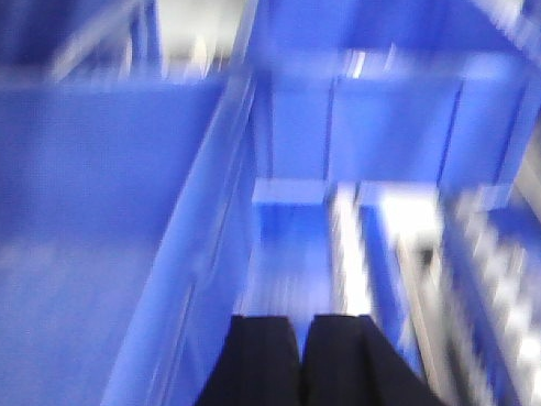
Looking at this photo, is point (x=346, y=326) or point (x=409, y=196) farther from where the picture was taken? point (x=409, y=196)
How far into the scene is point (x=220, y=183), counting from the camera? 0.339 m
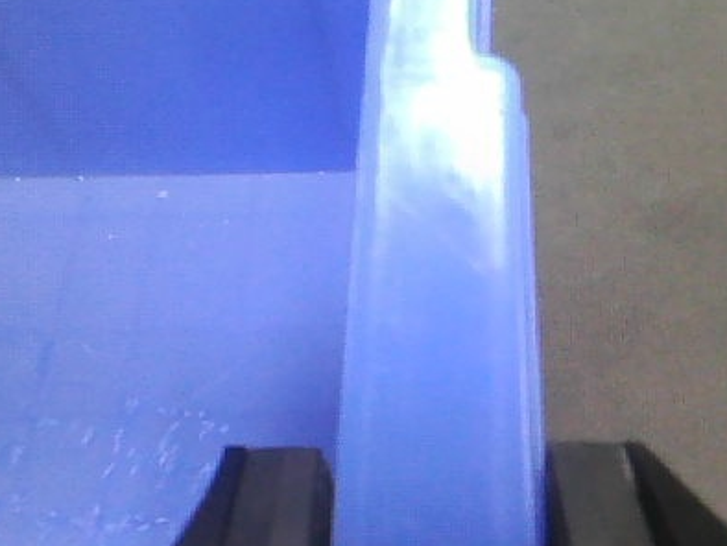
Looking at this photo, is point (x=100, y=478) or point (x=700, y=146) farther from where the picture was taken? point (x=700, y=146)
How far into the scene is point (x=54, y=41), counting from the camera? 0.278 m
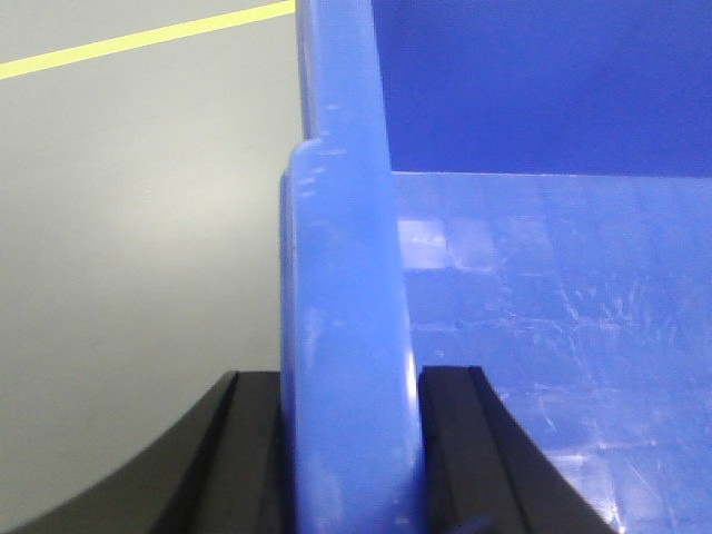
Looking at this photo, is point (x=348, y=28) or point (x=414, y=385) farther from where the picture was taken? point (x=348, y=28)
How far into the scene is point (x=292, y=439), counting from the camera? 0.085 m
